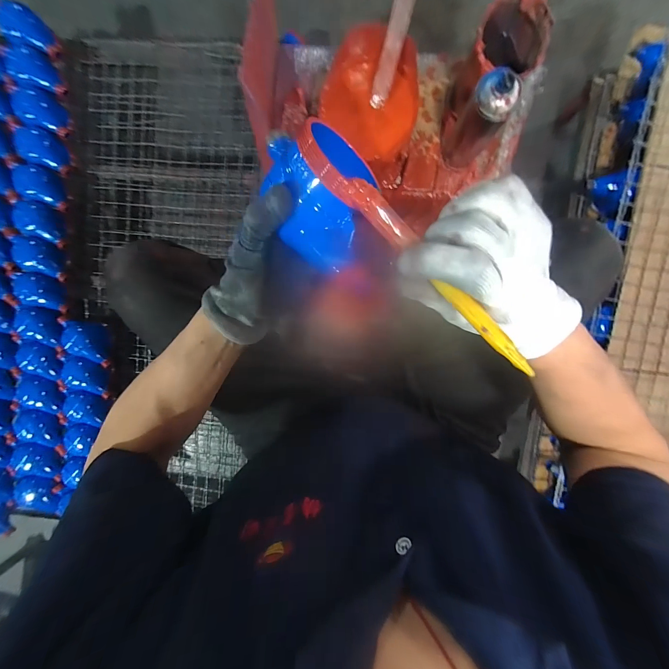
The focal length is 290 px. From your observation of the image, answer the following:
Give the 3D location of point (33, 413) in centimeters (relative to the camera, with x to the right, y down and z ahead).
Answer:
(-74.2, 19.5, 71.7)

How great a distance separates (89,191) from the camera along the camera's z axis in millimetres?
707

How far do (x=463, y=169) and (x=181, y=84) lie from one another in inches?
26.23

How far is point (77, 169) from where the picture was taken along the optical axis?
2.345 feet

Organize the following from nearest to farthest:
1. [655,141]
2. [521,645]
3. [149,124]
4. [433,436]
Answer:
[521,645] < [433,436] < [655,141] < [149,124]

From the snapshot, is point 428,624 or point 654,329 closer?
point 428,624

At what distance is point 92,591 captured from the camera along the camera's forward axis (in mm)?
240

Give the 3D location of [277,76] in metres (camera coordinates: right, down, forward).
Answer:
(-0.107, -0.490, 0.553)

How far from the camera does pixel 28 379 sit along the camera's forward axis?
2.318 ft

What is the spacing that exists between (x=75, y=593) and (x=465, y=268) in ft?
1.225

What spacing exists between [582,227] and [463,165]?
0.807 ft

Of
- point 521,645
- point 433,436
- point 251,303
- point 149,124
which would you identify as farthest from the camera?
point 149,124

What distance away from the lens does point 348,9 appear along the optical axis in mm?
769

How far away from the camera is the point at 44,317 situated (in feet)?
2.354

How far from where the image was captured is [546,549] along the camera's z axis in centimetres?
21.2

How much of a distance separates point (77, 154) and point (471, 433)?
3.506 ft

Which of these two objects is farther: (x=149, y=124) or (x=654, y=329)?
(x=149, y=124)

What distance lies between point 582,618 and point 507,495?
0.088m

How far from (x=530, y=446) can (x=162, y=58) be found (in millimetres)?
1233

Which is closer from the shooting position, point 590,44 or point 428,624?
point 428,624

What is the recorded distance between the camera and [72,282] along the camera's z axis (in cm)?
73.2

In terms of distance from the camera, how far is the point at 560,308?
0.779 ft

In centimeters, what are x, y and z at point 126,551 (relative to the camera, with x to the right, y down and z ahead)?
(-18.9, 19.7, 26.5)
